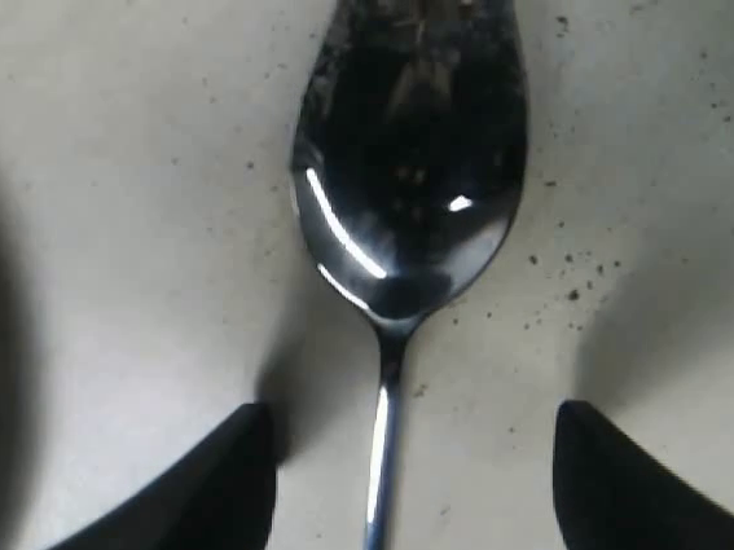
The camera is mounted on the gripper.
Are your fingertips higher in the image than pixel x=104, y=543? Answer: yes
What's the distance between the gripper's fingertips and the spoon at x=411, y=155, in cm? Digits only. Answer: 5.6
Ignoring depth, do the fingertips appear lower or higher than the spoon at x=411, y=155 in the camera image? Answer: lower
